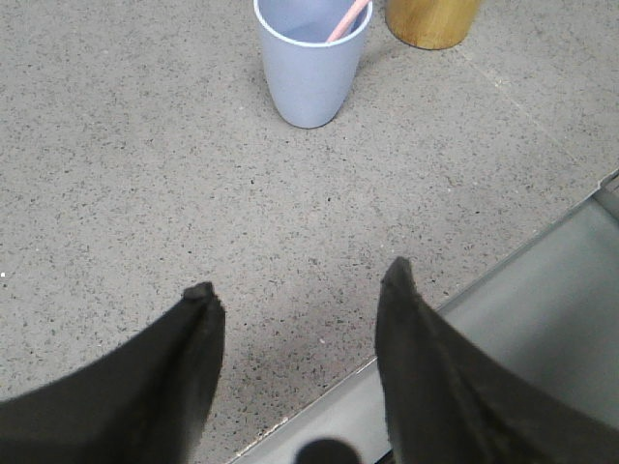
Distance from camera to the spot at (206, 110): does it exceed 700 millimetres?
no

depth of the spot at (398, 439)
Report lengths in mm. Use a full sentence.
Looking through the camera, the spot at (398, 439) is about 103 millimetres away.

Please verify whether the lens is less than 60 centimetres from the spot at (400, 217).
yes

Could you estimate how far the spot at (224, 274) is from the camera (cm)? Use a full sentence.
The estimated depth of the spot at (224, 274) from the camera is 33.9 centimetres.

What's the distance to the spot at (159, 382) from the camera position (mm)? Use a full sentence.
The camera is separated from the spot at (159, 382) by 77 millimetres.

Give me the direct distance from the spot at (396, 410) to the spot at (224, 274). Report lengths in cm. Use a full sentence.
A straight line from the spot at (396, 410) to the spot at (224, 274) would be 24.6 centimetres long.

